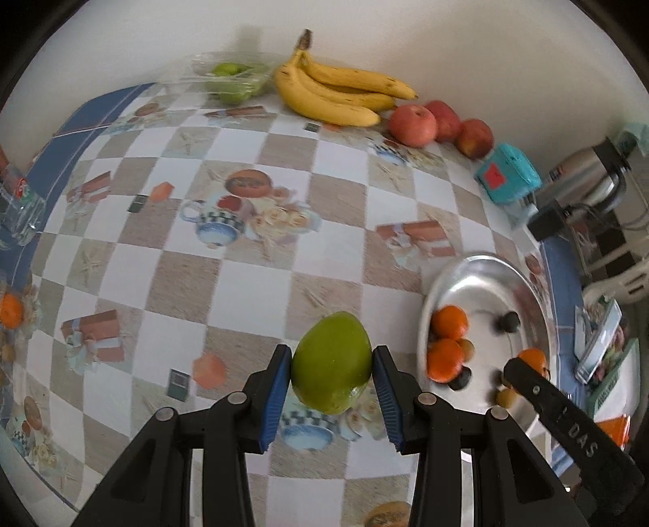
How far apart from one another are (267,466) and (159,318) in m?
0.16

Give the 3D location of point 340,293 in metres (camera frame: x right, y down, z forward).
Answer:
(0.011, 0.008, 0.229)

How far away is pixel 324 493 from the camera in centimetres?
16.4

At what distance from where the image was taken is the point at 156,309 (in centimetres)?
18.7

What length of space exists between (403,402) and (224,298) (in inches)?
7.01

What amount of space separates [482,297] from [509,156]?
0.23 metres

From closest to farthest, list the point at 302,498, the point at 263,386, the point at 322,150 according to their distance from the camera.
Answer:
the point at 263,386 < the point at 302,498 < the point at 322,150

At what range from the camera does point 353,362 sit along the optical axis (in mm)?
102

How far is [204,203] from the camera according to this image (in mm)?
230

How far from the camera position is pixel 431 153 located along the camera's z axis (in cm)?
33.9

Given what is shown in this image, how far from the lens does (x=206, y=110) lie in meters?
0.28

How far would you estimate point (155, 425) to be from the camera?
0.05m

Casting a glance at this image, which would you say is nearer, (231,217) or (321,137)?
(231,217)

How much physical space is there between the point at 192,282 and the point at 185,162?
0.16m

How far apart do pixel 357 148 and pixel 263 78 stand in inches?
6.83

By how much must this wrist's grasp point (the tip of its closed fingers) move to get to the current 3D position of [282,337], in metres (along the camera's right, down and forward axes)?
(-0.038, 0.010, 0.075)

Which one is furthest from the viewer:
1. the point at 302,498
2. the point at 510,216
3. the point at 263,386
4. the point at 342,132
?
the point at 510,216

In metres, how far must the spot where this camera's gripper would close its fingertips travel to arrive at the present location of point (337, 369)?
0.03

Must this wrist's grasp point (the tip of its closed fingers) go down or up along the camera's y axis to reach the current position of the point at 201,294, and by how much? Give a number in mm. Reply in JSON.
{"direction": "up", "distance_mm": 26}

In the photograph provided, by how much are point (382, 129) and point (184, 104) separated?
331 millimetres

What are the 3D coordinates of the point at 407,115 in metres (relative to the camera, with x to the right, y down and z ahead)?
(0.113, -0.245, 0.285)

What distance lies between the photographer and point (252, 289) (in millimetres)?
214

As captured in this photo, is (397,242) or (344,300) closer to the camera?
(344,300)

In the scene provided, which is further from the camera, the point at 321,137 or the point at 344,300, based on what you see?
the point at 321,137

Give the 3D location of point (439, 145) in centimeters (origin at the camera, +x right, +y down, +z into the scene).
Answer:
(19.4, -24.5, 35.7)

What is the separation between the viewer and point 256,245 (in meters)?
0.23

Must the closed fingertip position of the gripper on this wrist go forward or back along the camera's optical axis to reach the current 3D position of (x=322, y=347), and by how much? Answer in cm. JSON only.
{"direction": "back", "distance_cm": 2.6}
